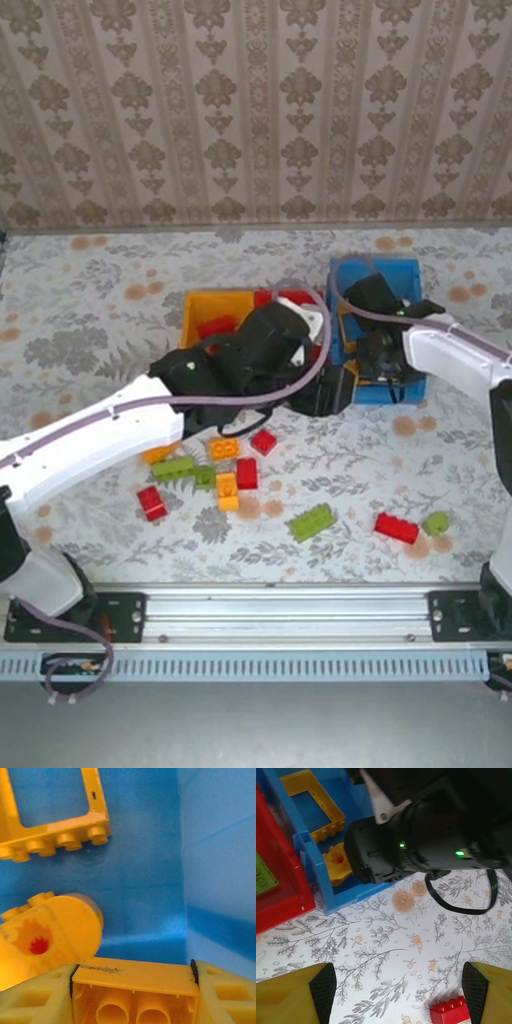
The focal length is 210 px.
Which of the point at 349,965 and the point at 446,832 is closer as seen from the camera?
the point at 446,832

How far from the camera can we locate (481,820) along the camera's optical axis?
0.344ft

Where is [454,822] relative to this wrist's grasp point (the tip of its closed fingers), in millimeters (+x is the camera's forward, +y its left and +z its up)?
(18, -32, 75)

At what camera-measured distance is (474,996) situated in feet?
0.259

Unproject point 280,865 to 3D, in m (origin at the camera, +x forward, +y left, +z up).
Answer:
(0.297, 0.145, 0.042)

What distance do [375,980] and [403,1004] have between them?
0.054m

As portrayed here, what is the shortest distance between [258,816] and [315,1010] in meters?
0.265

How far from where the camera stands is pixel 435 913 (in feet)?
1.180

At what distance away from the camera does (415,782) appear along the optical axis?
10.5cm

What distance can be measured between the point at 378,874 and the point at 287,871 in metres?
0.152

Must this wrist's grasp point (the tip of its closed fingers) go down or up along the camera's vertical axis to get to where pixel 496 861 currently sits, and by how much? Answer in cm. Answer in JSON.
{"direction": "up", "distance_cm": 5.4}

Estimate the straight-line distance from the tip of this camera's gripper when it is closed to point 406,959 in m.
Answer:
0.235

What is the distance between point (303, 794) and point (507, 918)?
44.4 centimetres

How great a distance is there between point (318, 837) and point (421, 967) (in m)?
0.253

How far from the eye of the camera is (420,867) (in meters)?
0.169

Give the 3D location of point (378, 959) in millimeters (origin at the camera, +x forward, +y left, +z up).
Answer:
(305, 9, -92)

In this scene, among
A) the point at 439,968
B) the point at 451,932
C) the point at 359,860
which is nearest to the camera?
the point at 359,860

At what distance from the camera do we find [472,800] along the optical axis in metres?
0.101

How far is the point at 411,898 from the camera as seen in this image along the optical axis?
13.89 inches

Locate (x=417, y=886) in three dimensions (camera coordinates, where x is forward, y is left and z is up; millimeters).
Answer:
(364, -59, 17)

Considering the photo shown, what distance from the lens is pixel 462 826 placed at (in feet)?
0.355

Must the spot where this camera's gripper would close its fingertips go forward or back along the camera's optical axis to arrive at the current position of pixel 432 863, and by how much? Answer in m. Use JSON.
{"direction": "forward", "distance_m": 0.058}

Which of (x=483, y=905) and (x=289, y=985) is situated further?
(x=483, y=905)

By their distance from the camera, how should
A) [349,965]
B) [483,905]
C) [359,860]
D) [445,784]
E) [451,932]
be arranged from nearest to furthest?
[445,784]
[359,860]
[349,965]
[451,932]
[483,905]

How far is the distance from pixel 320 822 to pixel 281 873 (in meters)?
0.105

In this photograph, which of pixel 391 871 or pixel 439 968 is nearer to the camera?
pixel 391 871

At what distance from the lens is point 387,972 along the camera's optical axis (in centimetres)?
30.3
